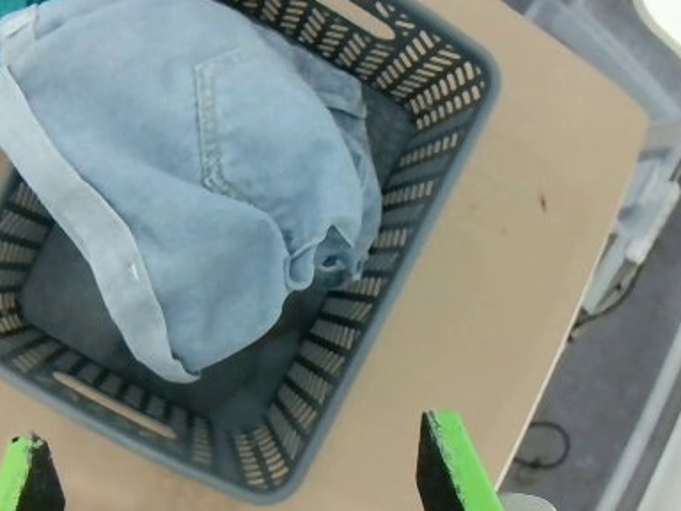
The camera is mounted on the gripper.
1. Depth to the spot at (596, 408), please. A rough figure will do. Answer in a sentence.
The estimated depth of the spot at (596, 408) from the camera is 154 cm.
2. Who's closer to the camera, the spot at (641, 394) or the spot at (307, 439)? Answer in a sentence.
Measured from the camera, the closer of the spot at (641, 394) and the spot at (307, 439) is the spot at (307, 439).
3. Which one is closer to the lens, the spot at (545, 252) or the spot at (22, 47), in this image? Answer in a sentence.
The spot at (545, 252) and the spot at (22, 47) differ in depth, and the closer of them is the spot at (22, 47).
